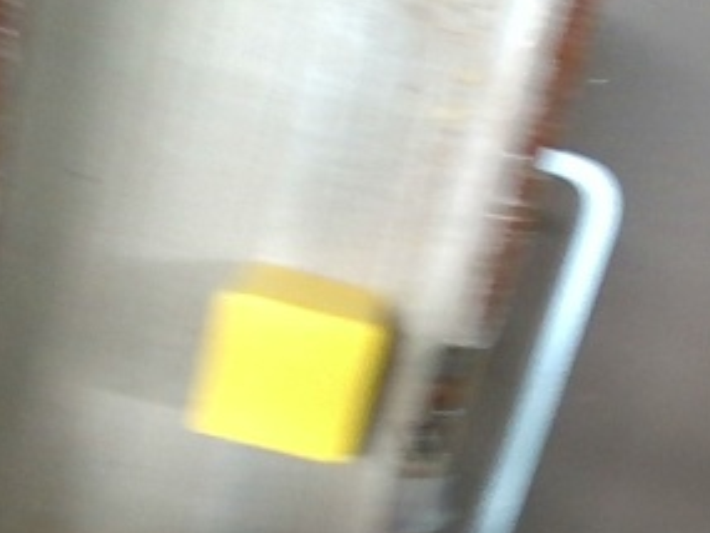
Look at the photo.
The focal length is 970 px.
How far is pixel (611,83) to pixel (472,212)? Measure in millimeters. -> 179mm
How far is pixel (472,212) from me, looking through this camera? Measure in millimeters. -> 301mm
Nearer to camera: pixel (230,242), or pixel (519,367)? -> Pixel (230,242)
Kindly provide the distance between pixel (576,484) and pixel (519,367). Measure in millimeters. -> 70mm
